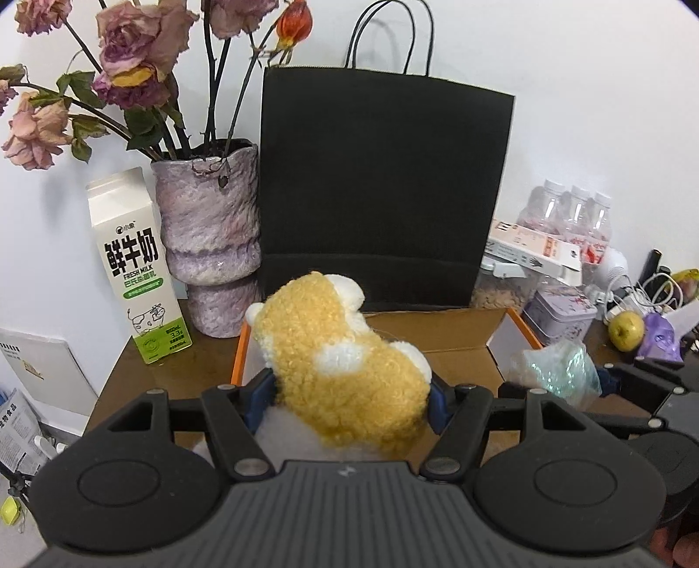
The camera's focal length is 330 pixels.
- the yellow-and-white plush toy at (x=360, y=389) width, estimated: 1.8 inches
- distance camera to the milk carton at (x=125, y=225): 10.8 inches
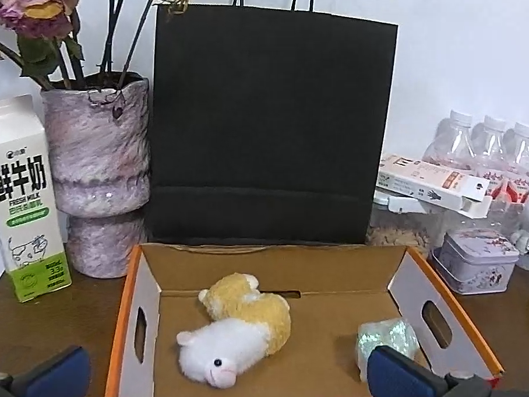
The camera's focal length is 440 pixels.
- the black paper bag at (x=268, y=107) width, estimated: 9.9 inches
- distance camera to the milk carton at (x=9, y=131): 16.0 inches
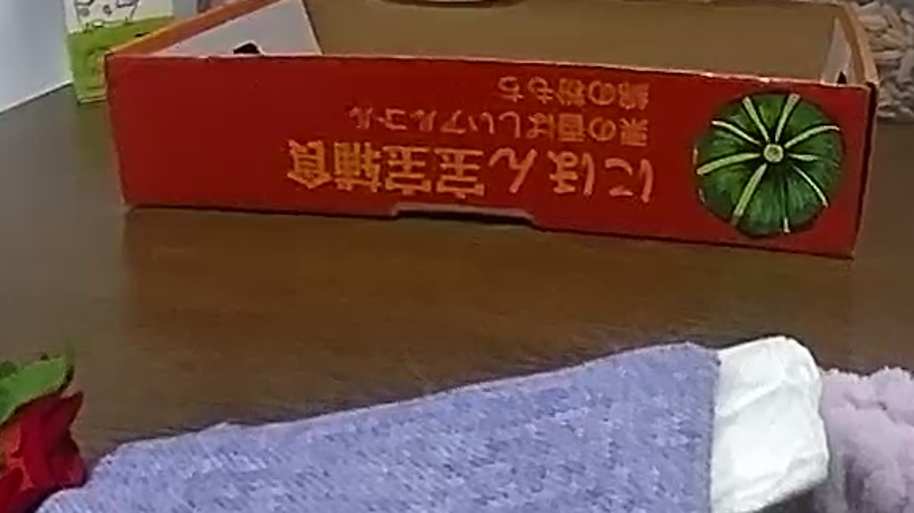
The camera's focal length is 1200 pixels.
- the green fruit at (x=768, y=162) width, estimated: 2.2 inches
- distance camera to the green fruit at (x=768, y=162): 17.6 inches
